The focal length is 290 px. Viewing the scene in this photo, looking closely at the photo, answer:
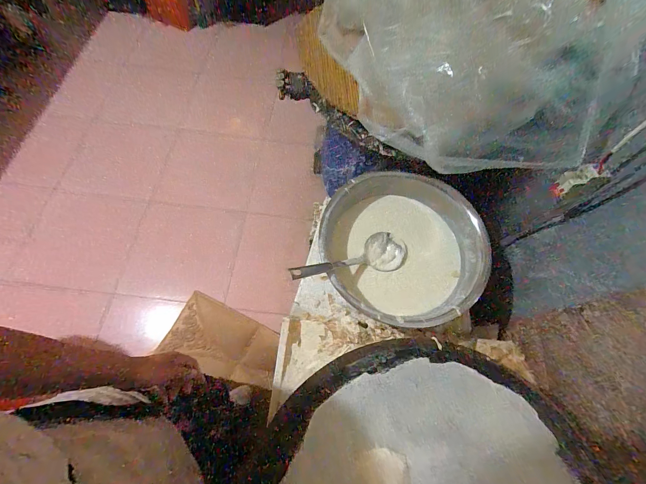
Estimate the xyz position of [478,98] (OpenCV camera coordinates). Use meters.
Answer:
(0.310, -0.287, 0.578)

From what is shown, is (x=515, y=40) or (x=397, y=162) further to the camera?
(x=397, y=162)

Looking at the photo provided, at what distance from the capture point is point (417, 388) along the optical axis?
43.4cm

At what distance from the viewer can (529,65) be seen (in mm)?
523

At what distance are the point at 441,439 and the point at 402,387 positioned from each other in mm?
81

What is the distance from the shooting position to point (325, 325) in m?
0.719

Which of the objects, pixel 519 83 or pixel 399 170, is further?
pixel 399 170

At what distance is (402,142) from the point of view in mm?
677

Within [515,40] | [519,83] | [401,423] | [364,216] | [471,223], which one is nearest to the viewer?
[401,423]

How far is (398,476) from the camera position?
387 mm

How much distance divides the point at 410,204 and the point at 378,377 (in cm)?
47.0

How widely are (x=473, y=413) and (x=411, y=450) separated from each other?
10.8 centimetres

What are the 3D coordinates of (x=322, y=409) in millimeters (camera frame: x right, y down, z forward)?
(0, 243, 422)

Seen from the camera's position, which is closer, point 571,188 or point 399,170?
point 571,188

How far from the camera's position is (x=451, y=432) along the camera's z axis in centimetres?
41.1

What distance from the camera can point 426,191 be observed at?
737 millimetres

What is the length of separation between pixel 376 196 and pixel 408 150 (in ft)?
0.451

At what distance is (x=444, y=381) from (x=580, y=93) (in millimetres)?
567

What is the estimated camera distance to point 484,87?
0.565m

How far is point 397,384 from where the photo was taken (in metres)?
0.436

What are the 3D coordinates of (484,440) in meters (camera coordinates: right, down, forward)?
(0.230, 0.284, 0.414)

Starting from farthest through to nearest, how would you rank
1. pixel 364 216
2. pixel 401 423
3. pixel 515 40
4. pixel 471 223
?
pixel 364 216 → pixel 471 223 → pixel 515 40 → pixel 401 423

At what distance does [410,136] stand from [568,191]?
0.334 m
